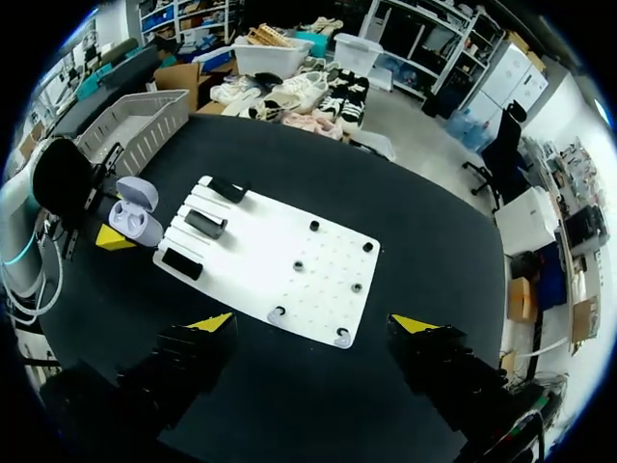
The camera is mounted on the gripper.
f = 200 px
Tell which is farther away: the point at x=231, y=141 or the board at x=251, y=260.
the point at x=231, y=141
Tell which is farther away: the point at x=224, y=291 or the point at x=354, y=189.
the point at x=354, y=189
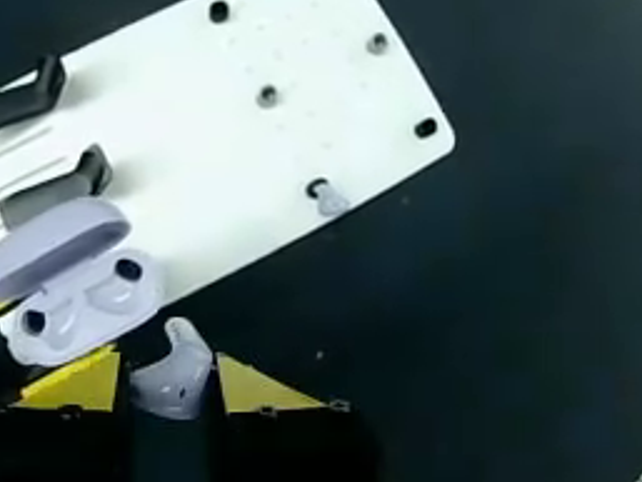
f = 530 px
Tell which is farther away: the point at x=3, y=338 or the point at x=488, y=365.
the point at x=488, y=365
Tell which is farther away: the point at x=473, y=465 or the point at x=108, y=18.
the point at x=473, y=465
